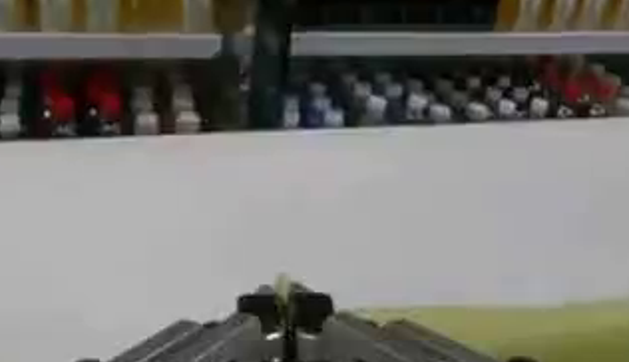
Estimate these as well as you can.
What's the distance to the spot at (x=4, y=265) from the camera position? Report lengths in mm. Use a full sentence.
Measured from the camera, the spot at (x=4, y=265) is 369 mm away.
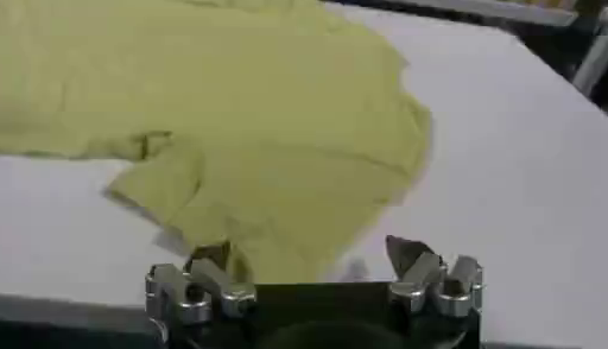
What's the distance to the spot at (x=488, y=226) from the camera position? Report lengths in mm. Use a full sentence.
Measured from the camera, the spot at (x=488, y=226) is 284 mm away.
